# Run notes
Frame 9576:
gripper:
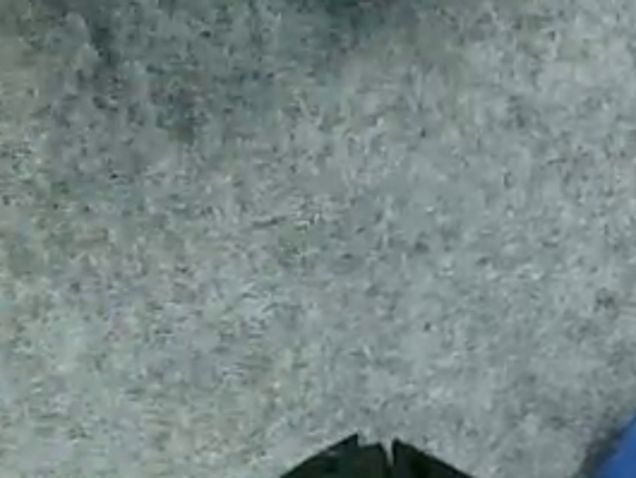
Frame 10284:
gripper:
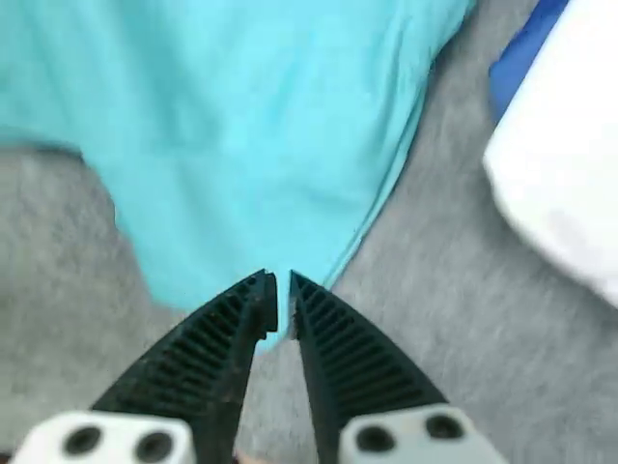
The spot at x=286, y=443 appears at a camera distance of 10 in.
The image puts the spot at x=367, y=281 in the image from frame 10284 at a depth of 9 in.
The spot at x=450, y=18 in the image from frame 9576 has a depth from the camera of 9 in.
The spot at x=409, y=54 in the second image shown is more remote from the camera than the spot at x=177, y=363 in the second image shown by 4 in.
